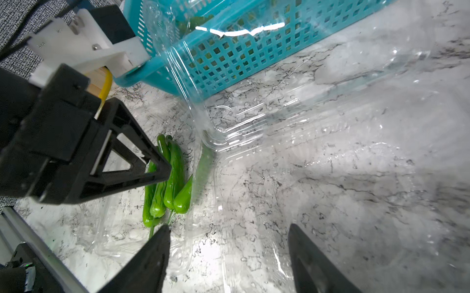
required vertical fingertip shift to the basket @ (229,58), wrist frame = 0.083 metres up
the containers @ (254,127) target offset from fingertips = 0.033 metres right / 0.007 metres up / 0.139 metres forward
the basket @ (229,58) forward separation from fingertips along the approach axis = 0.164 metres
